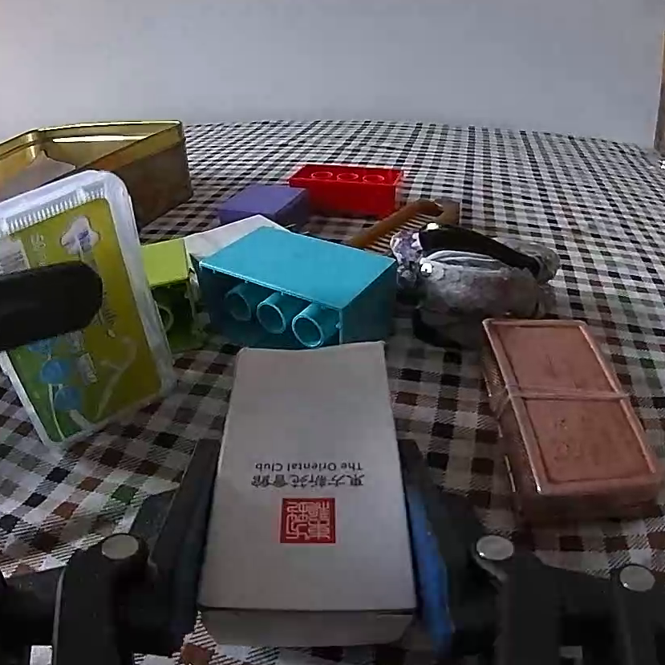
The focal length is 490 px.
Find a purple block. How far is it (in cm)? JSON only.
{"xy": [265, 207], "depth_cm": 25.1}
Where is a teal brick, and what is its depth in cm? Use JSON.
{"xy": [298, 295], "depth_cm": 15.7}
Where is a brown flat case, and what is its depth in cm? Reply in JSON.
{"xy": [570, 415], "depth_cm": 12.2}
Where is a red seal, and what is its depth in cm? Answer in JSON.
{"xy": [308, 522], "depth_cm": 9.3}
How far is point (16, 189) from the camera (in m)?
0.355
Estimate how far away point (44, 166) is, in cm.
38.0
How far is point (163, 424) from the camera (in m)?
0.153
